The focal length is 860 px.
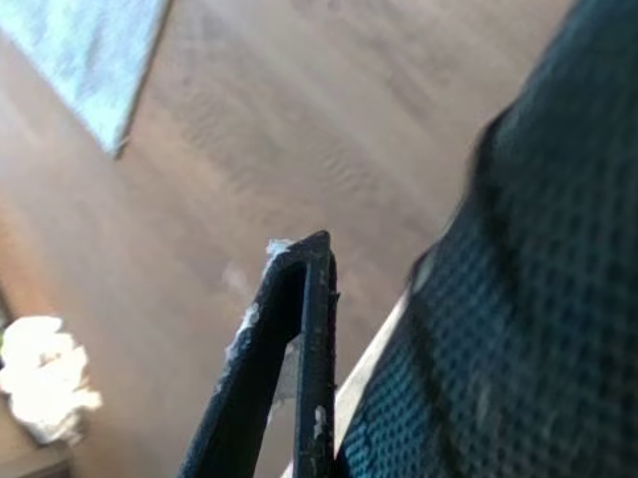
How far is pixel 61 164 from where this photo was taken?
2.286m

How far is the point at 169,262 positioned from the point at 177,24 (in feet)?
1.809

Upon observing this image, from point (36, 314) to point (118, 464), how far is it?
51.7 centimetres

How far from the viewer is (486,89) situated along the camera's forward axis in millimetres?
1370

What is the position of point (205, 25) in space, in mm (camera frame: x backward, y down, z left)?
(-1794, -438, 233)

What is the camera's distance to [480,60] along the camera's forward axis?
136.9 centimetres

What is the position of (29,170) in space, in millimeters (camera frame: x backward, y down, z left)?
(-2399, -186, 801)

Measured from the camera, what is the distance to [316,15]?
62.30 inches

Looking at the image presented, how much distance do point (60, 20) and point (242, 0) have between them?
654mm

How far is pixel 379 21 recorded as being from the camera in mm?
1488

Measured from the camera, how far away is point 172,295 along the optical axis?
6.785 ft

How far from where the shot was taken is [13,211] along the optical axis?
8.281ft

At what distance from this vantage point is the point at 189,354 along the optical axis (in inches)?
81.41

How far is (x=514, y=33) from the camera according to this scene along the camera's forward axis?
131.6 cm

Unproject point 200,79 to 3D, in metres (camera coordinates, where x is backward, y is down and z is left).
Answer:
(-1.841, -0.337, 0.251)
